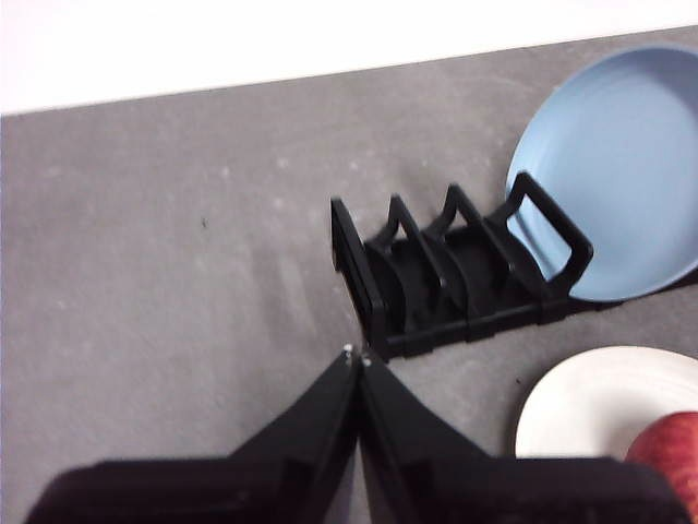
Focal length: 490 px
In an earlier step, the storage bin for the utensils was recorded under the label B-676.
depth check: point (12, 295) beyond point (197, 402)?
Yes.
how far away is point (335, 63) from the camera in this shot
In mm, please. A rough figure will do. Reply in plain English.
That's 706 millimeters.
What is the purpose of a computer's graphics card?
A graphics card processes and renders images for output to a display.
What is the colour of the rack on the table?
Black
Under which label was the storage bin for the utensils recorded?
The storage bin for the utensils was recorded under the label B-676.
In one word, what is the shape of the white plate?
Round
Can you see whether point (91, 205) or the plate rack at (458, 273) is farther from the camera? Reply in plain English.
Point (91, 205) is the farther one.
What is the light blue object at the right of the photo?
A plate
